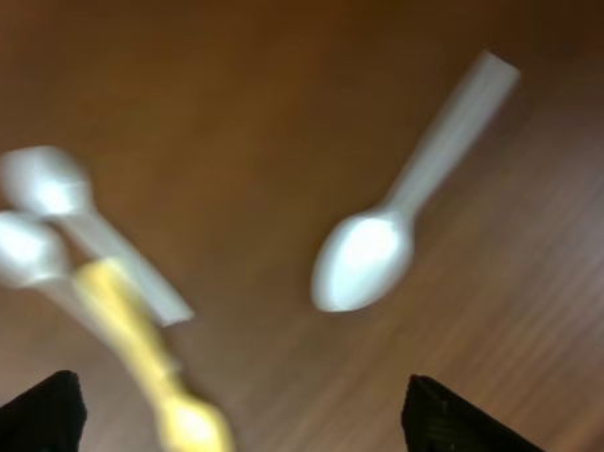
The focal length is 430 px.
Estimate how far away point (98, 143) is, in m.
0.294
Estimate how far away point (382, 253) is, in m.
0.252
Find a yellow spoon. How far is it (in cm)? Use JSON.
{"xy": [194, 434], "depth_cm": 27.2}
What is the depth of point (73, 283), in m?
0.296
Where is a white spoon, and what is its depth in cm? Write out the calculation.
Pixel: (368, 249)
Opposite edges: (328, 311), (497, 58)
Size in the image = √((497 - 328)² + (311 - 58)²) = 304 px
Actual size ≈ 17.4 cm
Depth = focal length × actual size / size in the image = 430 × 17.4 / 304 = 24.6 cm
